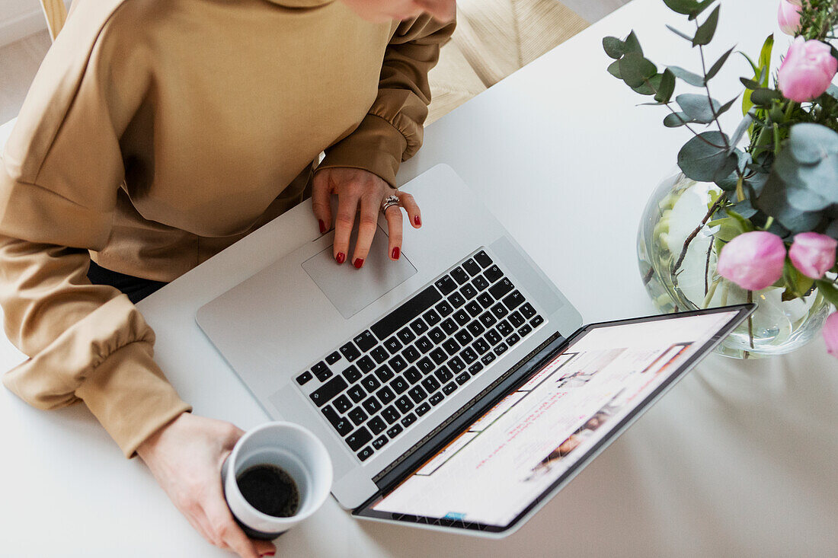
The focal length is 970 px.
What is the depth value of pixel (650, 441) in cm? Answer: 99.5
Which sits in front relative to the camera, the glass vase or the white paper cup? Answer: white paper cup
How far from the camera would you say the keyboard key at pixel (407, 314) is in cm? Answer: 100.2
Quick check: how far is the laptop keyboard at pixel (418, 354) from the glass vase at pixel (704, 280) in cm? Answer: 30.6
